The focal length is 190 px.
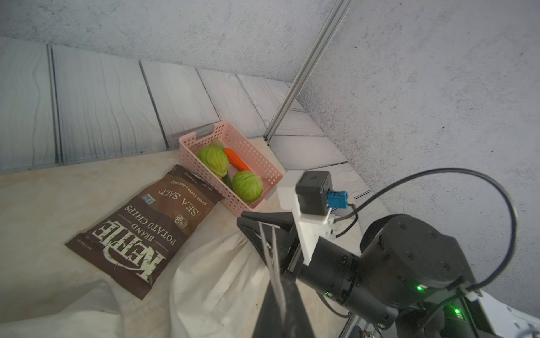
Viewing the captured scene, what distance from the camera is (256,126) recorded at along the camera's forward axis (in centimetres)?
77.7

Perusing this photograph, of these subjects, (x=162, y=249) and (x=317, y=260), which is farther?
(x=162, y=249)

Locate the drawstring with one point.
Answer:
(275, 272)

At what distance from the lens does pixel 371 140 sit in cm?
70.2

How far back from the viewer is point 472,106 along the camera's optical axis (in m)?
0.507

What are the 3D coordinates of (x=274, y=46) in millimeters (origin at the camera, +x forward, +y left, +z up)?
(753, 5, 495)

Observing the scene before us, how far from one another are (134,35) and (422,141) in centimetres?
88.3

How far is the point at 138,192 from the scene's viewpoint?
463mm

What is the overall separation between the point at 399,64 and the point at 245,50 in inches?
20.89

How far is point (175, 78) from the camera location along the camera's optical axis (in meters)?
0.598

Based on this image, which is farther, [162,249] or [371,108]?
[371,108]

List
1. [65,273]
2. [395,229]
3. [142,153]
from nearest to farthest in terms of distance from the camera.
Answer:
[395,229] < [65,273] < [142,153]

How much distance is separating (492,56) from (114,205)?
96.8cm

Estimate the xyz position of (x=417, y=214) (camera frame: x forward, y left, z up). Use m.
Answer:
(0.664, -0.495, -0.117)

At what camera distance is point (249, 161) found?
664mm

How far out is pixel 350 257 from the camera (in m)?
0.205

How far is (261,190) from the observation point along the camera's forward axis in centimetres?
59.6

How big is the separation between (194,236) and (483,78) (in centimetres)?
83.6
